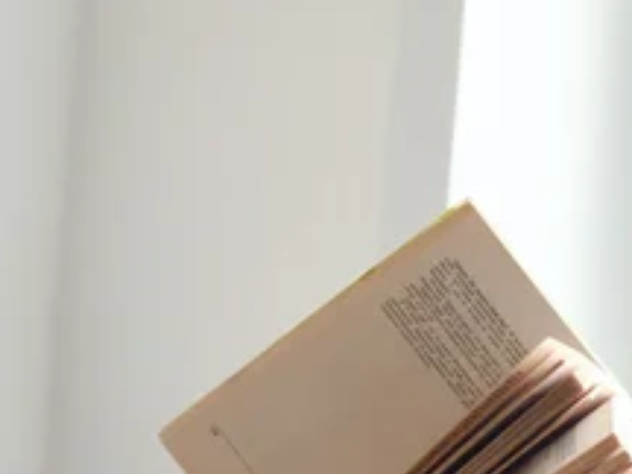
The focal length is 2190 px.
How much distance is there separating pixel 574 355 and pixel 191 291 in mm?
1004

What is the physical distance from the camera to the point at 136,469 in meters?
2.19

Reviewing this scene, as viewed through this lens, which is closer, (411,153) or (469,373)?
(469,373)

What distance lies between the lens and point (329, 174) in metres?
2.10

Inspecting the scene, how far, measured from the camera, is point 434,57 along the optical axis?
204cm

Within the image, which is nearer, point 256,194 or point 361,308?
point 361,308

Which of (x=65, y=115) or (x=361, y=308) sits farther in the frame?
(x=65, y=115)

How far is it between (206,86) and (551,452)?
1073 mm

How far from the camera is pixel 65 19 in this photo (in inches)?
87.4

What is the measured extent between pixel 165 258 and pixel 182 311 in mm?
57

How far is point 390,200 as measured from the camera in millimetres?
2052

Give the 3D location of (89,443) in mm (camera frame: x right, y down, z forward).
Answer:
(-231, 210, 2222)

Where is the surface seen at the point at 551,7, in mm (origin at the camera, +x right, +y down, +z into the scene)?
(233, -227, 2176)

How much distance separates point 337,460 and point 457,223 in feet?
0.53

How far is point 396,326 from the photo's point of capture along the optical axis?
1.31 m

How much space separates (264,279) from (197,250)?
0.27ft

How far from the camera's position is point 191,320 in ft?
7.13

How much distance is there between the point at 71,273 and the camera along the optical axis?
2242 mm

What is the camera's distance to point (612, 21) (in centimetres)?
228

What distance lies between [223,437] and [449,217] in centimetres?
19

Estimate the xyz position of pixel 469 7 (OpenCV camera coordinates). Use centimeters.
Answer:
(14, -21, 202)
